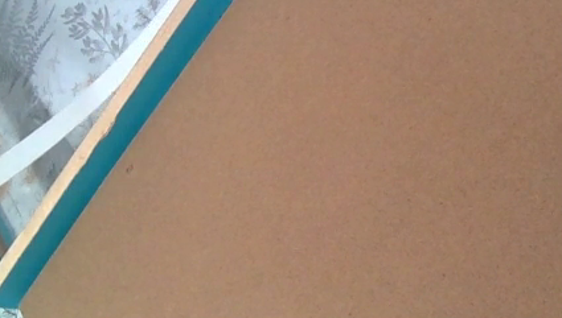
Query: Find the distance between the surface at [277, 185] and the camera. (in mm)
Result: About 272 mm
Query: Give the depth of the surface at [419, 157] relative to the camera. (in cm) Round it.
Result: About 23 cm
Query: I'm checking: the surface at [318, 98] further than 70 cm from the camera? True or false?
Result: False
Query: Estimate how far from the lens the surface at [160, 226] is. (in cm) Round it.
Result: About 31 cm
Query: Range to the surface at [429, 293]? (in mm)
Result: About 209 mm
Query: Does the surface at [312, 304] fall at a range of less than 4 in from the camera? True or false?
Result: False
